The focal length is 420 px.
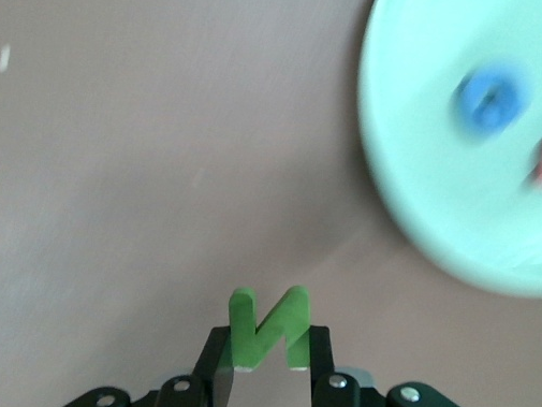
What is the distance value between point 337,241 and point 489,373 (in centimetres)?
12.2

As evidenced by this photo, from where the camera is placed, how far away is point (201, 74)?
0.192 metres

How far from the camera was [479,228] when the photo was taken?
203 mm

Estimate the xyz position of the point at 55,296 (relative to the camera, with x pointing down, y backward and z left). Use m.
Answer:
(0.046, -0.211, 0.106)

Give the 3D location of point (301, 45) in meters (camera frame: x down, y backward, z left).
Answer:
(-0.073, -0.190, -0.014)

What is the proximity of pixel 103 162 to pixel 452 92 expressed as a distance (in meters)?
0.169

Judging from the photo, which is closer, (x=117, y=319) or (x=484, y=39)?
(x=484, y=39)

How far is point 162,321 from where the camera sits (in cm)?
21.6

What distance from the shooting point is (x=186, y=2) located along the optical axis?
0.185 meters

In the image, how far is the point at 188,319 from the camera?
0.216 m

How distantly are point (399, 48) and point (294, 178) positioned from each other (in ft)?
0.255

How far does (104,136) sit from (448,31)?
0.167 m

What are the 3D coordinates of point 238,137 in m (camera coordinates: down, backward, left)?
(-0.031, -0.198, 0.015)

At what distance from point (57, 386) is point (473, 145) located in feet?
0.803

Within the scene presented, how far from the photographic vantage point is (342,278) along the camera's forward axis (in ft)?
0.704

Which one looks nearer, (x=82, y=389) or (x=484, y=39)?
(x=484, y=39)

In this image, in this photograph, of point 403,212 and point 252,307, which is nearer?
point 252,307

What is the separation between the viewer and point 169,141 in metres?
0.197

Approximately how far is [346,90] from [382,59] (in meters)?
0.023

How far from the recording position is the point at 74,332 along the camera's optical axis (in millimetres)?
215

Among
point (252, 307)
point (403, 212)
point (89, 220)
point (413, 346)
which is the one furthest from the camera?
point (413, 346)

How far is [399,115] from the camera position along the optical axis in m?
0.192

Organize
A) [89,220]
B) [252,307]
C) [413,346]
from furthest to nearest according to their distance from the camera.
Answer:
[413,346], [89,220], [252,307]
